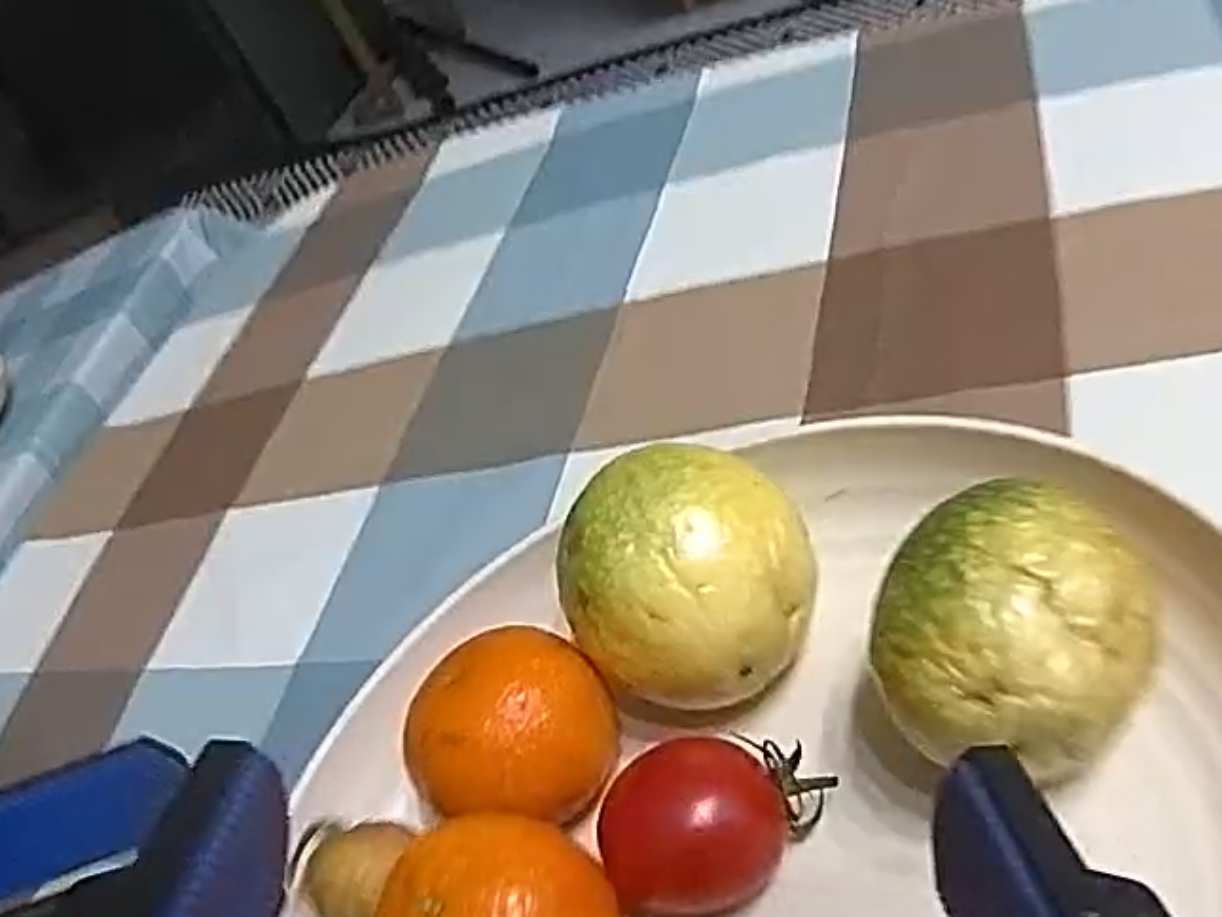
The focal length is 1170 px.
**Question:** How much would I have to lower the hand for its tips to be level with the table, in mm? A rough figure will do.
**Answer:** The tool tip's height over the table is 78 mm.

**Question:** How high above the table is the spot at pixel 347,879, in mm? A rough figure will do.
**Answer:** Relative to the table, the height of the spot at pixel 347,879 is 28 mm.

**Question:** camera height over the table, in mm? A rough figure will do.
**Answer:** The lens's height over the table is 181 mm.

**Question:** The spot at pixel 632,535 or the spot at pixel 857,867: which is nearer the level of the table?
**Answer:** Of the spot at pixel 632,535 and the spot at pixel 857,867, the spot at pixel 857,867 is lower.

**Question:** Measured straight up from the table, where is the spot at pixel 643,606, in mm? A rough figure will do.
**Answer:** Measured up from the table, the spot at pixel 643,606 is at 42 mm.

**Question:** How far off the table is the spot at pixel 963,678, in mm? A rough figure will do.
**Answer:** The spot at pixel 963,678 is 42 mm above the table.

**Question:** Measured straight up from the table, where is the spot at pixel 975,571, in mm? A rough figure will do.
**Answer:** Measured up from the table, the spot at pixel 975,571 is at 49 mm.

